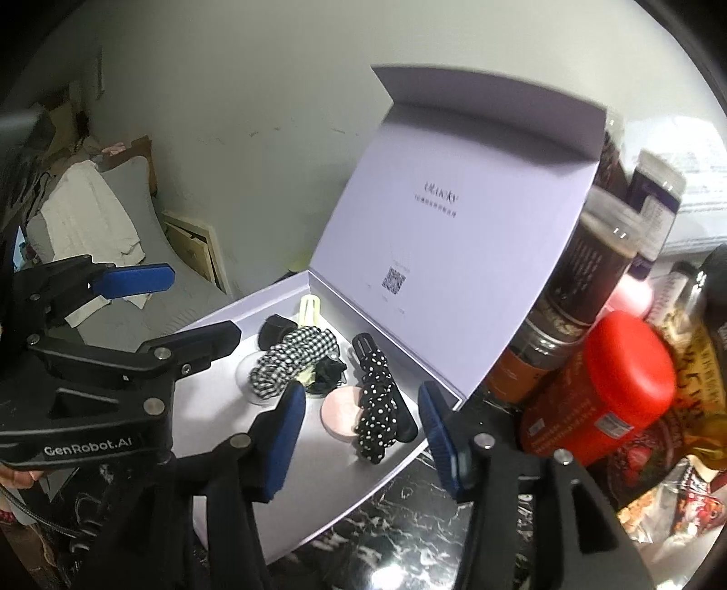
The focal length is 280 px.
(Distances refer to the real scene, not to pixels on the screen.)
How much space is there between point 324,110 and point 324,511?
0.516 metres

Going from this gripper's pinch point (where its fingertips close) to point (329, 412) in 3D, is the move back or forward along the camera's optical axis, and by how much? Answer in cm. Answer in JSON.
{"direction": "forward", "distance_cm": 10.5}

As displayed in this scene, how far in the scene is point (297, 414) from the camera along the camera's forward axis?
0.321 feet

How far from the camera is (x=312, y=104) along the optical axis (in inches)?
14.04

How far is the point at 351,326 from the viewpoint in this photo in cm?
30.0

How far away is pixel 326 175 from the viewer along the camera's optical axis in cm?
43.1

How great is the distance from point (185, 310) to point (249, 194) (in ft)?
1.335

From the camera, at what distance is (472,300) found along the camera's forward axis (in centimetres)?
20.3

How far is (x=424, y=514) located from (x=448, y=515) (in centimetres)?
2.2

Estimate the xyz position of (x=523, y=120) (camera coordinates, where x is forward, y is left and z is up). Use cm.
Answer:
(16.0, -13.4, 15.9)

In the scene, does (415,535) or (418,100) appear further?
(418,100)

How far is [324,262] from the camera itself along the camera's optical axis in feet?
1.019

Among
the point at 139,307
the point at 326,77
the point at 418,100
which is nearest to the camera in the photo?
the point at 418,100

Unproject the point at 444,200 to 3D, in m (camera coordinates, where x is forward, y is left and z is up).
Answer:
(0.218, -0.071, 0.097)

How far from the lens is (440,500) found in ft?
0.652

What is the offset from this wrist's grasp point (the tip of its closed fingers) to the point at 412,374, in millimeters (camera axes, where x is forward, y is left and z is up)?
(116, -45, -18)

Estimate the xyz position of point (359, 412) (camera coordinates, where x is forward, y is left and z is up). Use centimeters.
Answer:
(23.6, 0.1, -8.7)

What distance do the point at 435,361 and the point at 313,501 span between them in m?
0.159

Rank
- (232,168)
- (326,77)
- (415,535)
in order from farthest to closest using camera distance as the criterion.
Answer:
(232,168) → (326,77) → (415,535)

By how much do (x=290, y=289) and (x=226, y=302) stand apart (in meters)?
0.559

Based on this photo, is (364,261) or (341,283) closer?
(364,261)

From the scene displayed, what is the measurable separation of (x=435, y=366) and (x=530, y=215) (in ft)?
0.472

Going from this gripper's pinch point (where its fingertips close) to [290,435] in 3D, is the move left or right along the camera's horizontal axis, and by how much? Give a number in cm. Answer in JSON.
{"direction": "left", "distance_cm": 2.5}

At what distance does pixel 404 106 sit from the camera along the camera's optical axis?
0.245m

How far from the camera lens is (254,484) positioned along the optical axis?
2.29 inches

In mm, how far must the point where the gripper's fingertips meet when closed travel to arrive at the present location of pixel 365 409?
106

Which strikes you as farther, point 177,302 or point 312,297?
point 177,302
